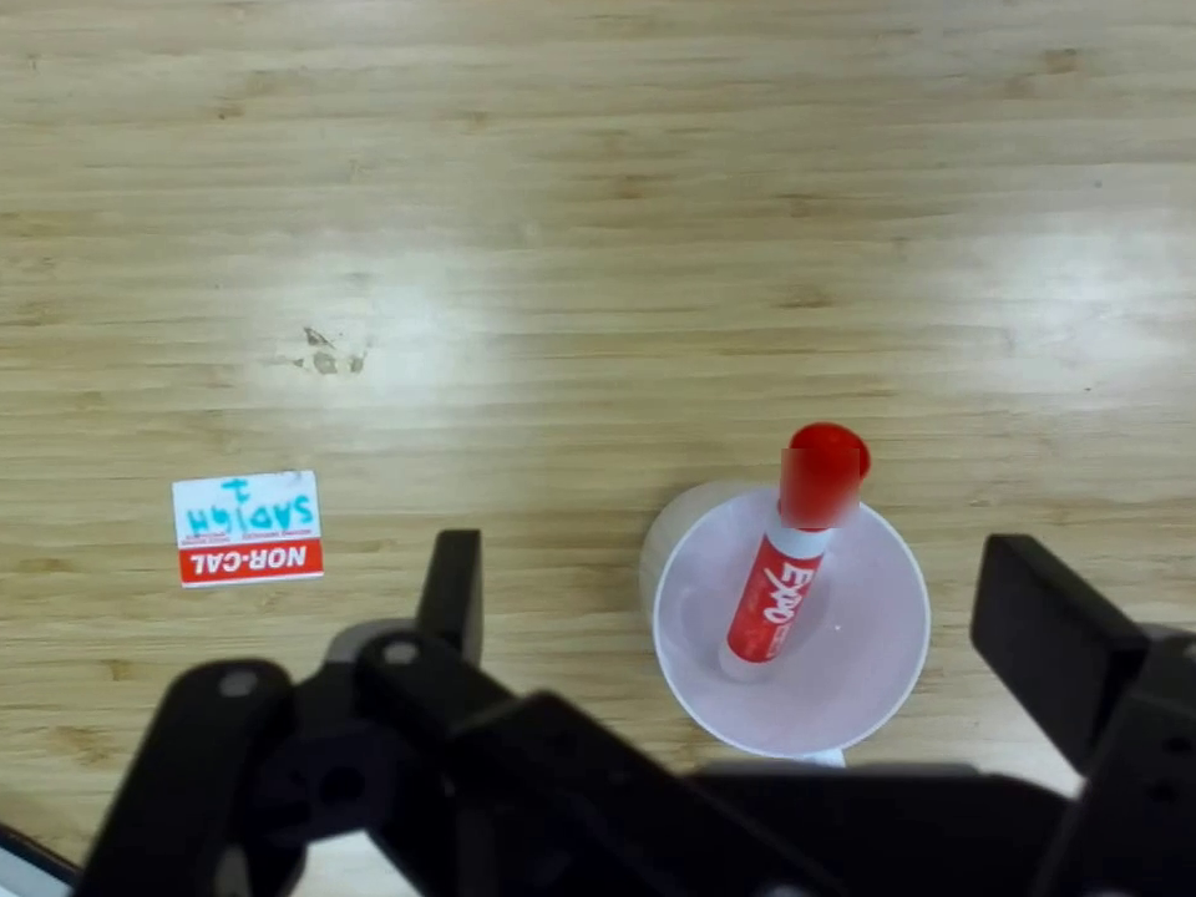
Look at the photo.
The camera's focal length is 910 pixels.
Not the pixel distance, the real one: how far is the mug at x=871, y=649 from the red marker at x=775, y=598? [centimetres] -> approx. 3.6 centimetres
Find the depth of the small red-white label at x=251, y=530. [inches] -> approx. 12.9 inches
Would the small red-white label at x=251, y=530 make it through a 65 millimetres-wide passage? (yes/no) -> yes
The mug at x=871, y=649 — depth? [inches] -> approx. 10.2 inches
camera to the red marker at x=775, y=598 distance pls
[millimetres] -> approx. 246 millimetres
